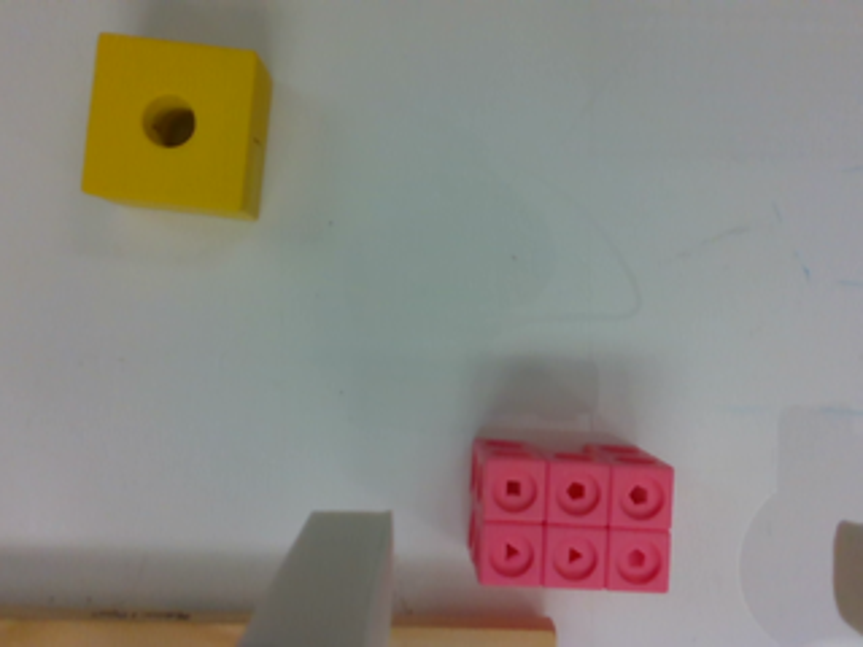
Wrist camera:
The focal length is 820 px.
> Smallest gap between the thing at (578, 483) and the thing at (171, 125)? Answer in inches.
5 in
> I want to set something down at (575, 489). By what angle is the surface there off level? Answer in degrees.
3 degrees
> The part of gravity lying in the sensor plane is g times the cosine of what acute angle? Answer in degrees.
88 degrees
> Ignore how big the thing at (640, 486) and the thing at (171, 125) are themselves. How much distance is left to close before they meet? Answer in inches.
5 in
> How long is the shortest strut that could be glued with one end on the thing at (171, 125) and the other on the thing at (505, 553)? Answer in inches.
5 in
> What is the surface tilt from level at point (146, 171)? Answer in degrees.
2 degrees
